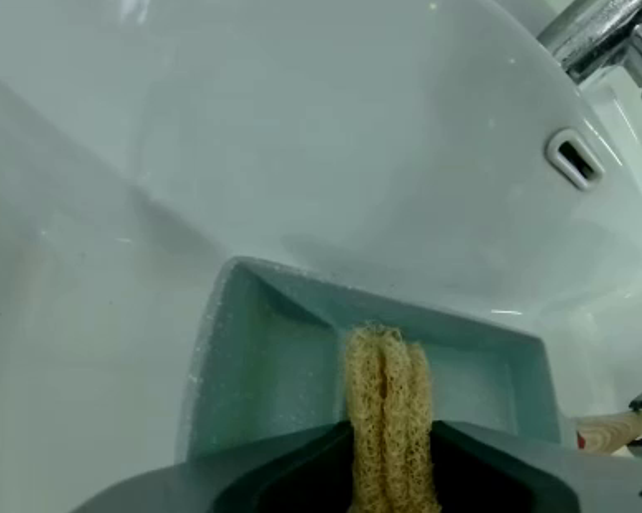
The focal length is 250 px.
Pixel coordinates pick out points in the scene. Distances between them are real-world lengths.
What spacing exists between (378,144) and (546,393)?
0.593 ft

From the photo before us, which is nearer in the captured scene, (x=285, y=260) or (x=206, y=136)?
(x=206, y=136)

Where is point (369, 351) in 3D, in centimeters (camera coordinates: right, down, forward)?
(1.9, 3.9, 9.6)

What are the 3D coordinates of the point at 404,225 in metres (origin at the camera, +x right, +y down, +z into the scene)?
(0.040, -0.016, 0.117)

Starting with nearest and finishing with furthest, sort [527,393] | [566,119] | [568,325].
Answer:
[566,119] → [527,393] → [568,325]

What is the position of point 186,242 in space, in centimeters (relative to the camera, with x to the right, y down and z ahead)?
(-6.2, -0.8, 11.5)

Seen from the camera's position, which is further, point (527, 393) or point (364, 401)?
point (527, 393)

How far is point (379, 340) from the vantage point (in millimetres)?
99

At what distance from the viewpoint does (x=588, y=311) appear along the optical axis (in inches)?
7.48

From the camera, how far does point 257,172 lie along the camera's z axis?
0.325ft

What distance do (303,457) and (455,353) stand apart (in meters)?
0.116

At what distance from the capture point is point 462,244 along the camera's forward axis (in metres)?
0.124

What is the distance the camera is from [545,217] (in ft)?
0.355

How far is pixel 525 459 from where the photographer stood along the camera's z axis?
3.9 centimetres

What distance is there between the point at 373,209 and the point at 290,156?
41 mm

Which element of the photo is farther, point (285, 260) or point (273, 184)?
point (285, 260)

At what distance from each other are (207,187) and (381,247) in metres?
0.083

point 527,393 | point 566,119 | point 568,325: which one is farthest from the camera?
point 568,325

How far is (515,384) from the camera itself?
124 mm

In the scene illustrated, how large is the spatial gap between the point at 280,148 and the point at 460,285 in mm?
133

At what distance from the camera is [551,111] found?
0.235 ft

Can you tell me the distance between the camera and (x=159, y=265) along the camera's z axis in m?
0.112

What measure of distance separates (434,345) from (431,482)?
0.265 ft
